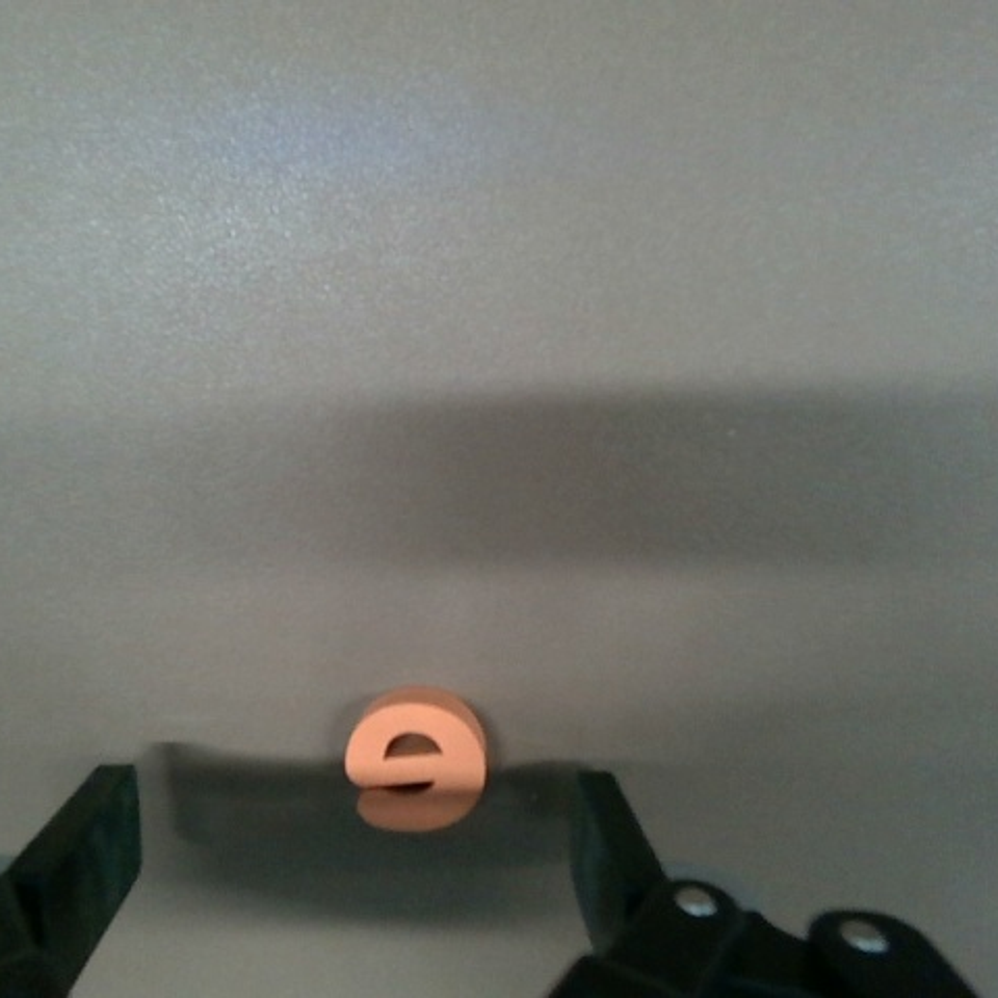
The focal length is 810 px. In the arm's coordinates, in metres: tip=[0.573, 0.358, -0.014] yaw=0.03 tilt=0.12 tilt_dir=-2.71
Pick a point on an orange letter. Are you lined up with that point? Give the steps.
Orange letter: pixel (416, 757)
Spot straight below the gripper: (361, 795)
Offset right in the picture ≈ 0.013 m
Offset up in the picture ≈ 0.016 m
Picture right, in the arm's axes = (cos(yaw), sin(yaw)) = (cos(0.03), sin(0.03)) = (1.000, 0.030)
Picture up, in the arm's axes = (-sin(yaw), cos(yaw)) = (-0.030, 1.000)
Move = offset right × picture right + offset up × picture up = 0.013 × (1.000, 0.030) + 0.016 × (-0.030, 1.000) = (0.013, 0.016) m
Goal = tip + move = (0.573, 0.358) + (0.013, 0.016) = (0.586, 0.374) m
Distance to move = √(0.013² + 0.016²) = 0.021 m
Lined up (within 0.02 m)? 0.021 ≥ 0.02, so no
